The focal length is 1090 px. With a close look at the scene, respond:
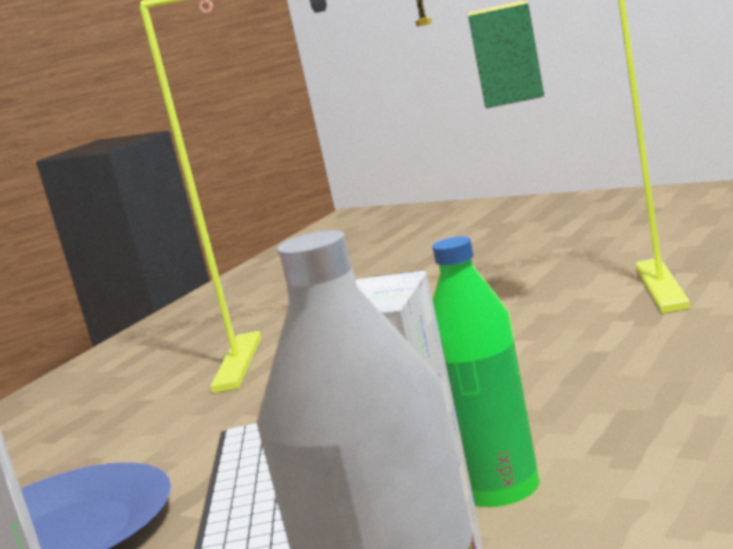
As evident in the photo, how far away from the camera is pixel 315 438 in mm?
469

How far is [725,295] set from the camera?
3.862ft

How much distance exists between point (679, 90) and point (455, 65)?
370mm

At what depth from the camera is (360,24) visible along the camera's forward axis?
6.085 feet

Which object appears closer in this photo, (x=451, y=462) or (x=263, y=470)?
(x=451, y=462)

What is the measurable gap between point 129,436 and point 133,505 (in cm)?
18.7

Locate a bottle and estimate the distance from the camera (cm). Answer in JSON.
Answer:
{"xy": [363, 458], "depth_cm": 46.8}

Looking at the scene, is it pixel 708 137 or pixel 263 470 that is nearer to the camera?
pixel 263 470

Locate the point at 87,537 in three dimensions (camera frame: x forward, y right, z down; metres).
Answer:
(0.947, -0.240, 0.226)

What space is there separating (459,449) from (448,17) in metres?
1.139

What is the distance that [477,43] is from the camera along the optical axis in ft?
3.733

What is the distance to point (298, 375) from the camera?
1.565 ft

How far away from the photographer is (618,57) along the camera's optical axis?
1.648 m

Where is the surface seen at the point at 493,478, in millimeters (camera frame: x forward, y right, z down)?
(844, 99, 158)

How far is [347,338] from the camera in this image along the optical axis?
0.475 metres

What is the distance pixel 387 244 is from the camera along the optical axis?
5.542ft

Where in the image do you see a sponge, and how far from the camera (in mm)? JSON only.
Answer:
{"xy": [506, 54], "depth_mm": 1138}

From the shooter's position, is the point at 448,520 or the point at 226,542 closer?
the point at 448,520

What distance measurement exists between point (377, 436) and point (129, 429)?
765 mm
